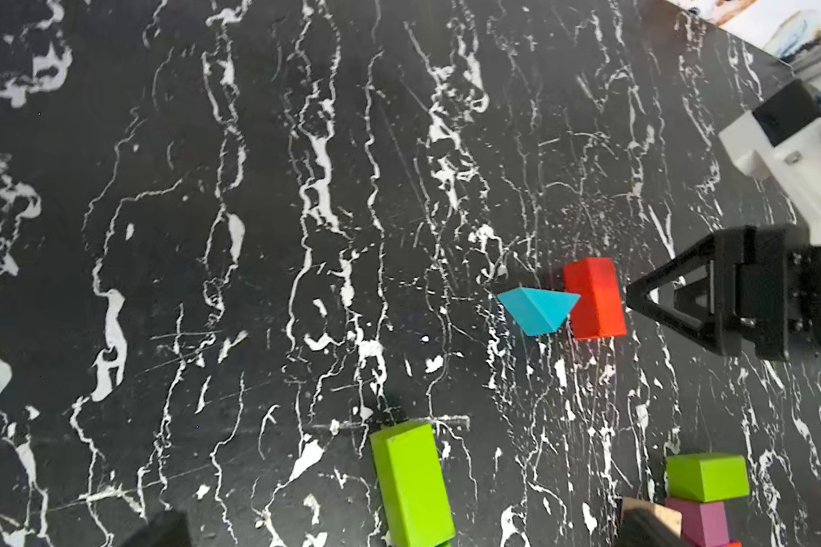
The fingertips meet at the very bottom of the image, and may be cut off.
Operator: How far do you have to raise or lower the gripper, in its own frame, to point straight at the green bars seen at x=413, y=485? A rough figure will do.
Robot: down by 11 centimeters
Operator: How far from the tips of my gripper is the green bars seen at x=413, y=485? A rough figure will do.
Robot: 16 centimeters
